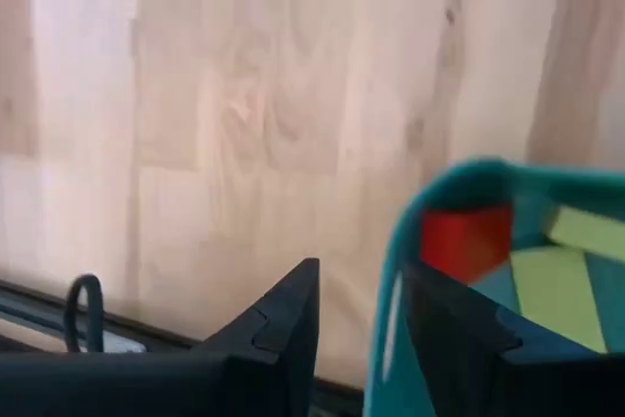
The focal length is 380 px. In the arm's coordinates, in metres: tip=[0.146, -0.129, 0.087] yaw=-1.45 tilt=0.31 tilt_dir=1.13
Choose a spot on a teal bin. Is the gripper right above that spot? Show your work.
Teal bin: at (403, 248)
Where the gripper would land: (391, 213)
Gap right in the image ≈ 0.011 m
Gap up in the image ≈ 0.001 m
Image right, in the arm's axes = (cos(yaw), sin(yaw)) = (cos(-1.45), sin(-1.45)) = (0.121, -0.993)
Image up, in the arm's axes = (-sin(yaw), cos(yaw)) = (0.993, 0.121)
Move = gap right × image right + gap up × image up = 0.011 × (0.121, -0.993) + 0.001 × (0.993, 0.121) = (0.002, -0.011) m
New position = tip + move = (0.146, -0.129) + (0.002, -0.011) = (0.148, -0.140) m
Distance to move = √(0.002² + (-0.011)²) = 0.011 m
Lined up (within 0.02 m)? 0.011 < 0.02, so yes
